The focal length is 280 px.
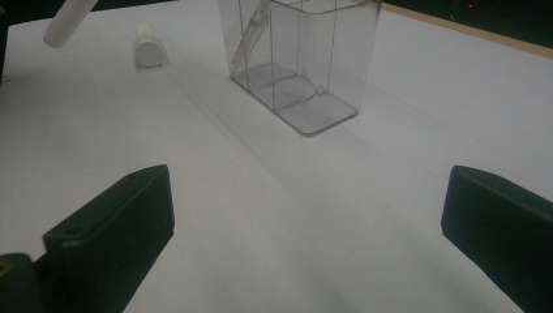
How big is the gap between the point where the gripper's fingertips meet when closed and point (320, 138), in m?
0.105

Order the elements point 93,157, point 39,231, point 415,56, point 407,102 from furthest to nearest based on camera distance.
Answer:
point 415,56, point 407,102, point 93,157, point 39,231

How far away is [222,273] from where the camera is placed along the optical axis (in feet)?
0.449

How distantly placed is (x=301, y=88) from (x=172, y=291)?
0.139m

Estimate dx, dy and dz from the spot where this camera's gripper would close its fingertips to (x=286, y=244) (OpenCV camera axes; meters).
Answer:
(-0.004, 0.040, 0.036)

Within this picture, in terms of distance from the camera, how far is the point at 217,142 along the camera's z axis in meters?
0.211

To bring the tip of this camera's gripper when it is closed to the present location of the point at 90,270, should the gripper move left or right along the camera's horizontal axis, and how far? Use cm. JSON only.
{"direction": "left", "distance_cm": 4.3}

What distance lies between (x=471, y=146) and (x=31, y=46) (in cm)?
49.2

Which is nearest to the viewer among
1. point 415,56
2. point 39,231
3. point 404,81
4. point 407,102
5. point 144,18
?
point 39,231

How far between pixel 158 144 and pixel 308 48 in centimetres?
12.7

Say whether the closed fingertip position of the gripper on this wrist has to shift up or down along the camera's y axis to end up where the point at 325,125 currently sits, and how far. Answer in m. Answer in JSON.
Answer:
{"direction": "up", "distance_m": 0.030}

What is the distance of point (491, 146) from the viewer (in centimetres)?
20.4

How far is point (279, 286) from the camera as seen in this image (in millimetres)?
132

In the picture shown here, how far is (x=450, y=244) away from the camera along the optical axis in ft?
0.481

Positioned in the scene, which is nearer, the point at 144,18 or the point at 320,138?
the point at 320,138

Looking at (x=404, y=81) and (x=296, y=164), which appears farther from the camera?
(x=404, y=81)

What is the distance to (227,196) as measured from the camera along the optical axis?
17.3cm

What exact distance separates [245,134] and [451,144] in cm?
15.3

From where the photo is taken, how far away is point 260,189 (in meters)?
0.177

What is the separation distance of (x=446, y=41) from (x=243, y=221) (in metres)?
0.352

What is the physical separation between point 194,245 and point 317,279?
6.5cm

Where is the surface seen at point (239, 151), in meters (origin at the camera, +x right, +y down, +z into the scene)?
(-0.026, -0.003, 0.203)

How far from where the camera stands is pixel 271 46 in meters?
0.196

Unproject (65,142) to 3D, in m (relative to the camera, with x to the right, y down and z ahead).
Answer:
(-0.159, -0.010, 0.212)

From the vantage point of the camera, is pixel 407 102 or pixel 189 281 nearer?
pixel 189 281

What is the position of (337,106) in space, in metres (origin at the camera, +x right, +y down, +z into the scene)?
(0.046, -0.038, 0.214)

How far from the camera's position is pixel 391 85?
27.2 cm
